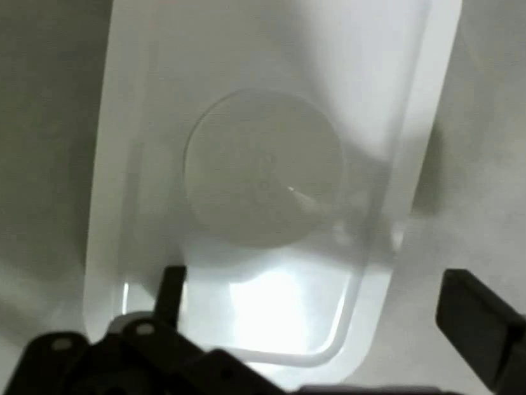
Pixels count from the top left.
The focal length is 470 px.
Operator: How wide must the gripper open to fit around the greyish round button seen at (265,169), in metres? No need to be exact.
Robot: The greyish round button seen at (265,169) has a width of 0.06 metres.
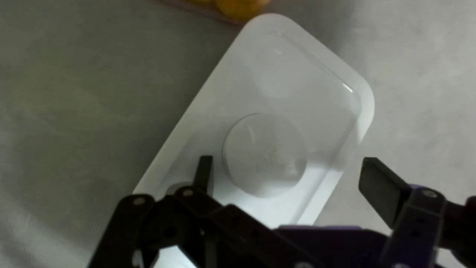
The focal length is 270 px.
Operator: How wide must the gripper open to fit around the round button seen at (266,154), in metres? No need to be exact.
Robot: The round button seen at (266,154) has a width of 0.06 metres.
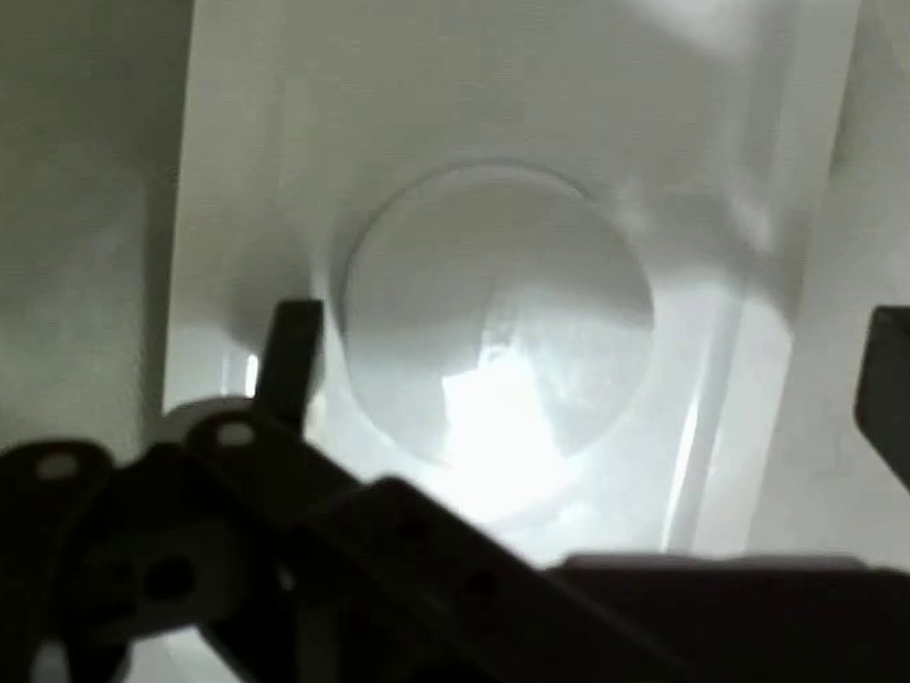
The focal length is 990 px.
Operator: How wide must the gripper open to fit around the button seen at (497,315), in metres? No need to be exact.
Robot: The button seen at (497,315) has a width of 0.06 metres.
